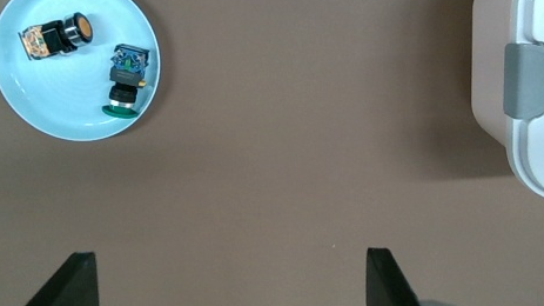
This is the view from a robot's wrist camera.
**Question:** If I'm looking through this camera, how far away is the orange switch at column 60, row 35?
A: 1.234 m
B: 0.777 m
C: 1.959 m
D: 0.490 m
**Answer:** D

**Question:** Is the orange switch at column 60, row 35 left or right of the robot hand?
A: left
B: right
**Answer:** A

